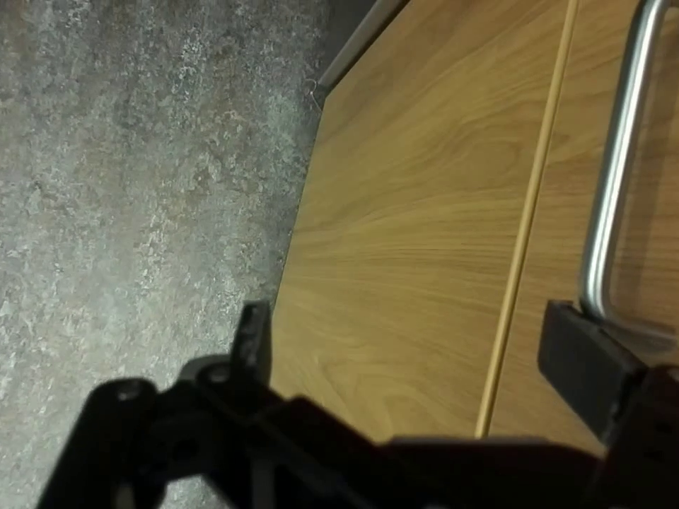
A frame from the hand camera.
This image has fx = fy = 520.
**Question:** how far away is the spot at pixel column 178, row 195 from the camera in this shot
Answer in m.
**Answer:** 0.833 m

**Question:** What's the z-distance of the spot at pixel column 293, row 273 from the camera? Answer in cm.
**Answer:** 73.6 cm

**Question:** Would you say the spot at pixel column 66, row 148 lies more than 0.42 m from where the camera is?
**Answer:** yep

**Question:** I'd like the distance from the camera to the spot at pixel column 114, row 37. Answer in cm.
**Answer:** 81.2 cm

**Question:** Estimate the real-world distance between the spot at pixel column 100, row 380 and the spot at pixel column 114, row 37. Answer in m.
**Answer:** 0.549 m

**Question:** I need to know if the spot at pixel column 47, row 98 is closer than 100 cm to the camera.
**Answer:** yep

